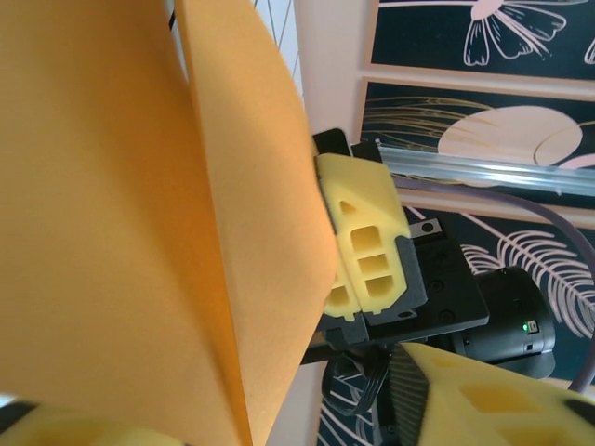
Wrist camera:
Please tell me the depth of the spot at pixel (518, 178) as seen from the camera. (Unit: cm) 79.4 centimetres.
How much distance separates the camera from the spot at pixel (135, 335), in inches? 2.6 inches.
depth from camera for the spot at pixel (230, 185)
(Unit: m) 0.086 metres.
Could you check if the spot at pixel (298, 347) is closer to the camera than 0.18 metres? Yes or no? Yes.
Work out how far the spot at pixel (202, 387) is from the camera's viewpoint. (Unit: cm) 7.6 centimetres.
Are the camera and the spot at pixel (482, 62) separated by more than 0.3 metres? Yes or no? Yes.
